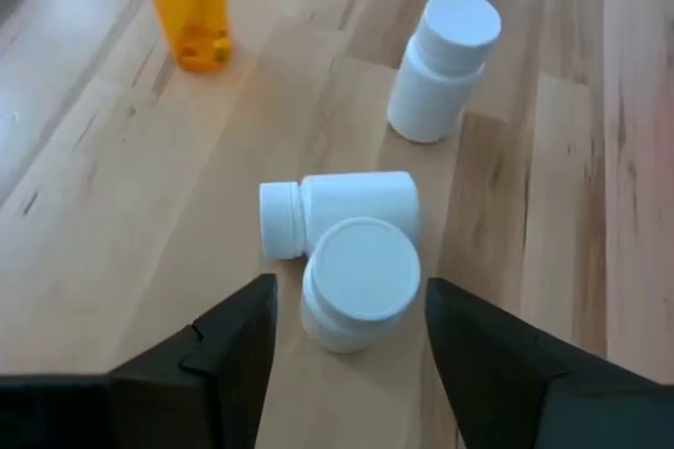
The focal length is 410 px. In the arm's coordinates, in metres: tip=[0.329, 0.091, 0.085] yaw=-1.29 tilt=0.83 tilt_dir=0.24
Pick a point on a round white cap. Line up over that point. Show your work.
Round white cap: pixel (353, 283)
Going straight down, the gripper lands at: (352, 315)
Gap right in the image ≈ 0.001 m
Gap up in the image ≈ 0.009 m
Image right, in the arm's axes = (cos(yaw), sin(yaw)) = (cos(-1.29), sin(-1.29)) = (0.277, -0.961)
Image up, in the arm's axes = (-sin(yaw), cos(yaw)) = (0.961, 0.277)
Move = gap right × image right + gap up × image up = 0.001 × (0.277, -0.961) + 0.009 × (0.961, 0.277) = (0.009, 0.002) m
Goal = tip + move = (0.329, 0.091) + (0.009, 0.002) = (0.338, 0.093) m
Length of the move = √(0.009² + 0.002²) = 0.009 m
Lined up already (within 0.02 m)? 0.009 < 0.02, so yes
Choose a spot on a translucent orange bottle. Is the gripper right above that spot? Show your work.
Translucent orange bottle: pixel (196, 30)
Going straight down, the gripper lands at: (352, 315)
Gap right in the image ≈ -0.077 m
Gap up in the image ≈ 0.168 m
Image right, in the arm's axes = (cos(yaw), sin(yaw)) = (cos(-1.29), sin(-1.29)) = (0.277, -0.961)
Image up, in the arm's axes = (-sin(yaw), cos(yaw)) = (0.961, 0.277)
Move = gap right × image right + gap up × image up = -0.077 × (0.277, -0.961) + 0.168 × (0.961, 0.277) = (0.140, 0.121) m
Goal = tip + move = (0.329, 0.091) + (0.140, 0.121) = (0.469, 0.212) m
Length of the move = √(0.140² + 0.121²) = 0.185 m
Lined up (within 0.02 m)? 0.185 ≥ 0.02, so no
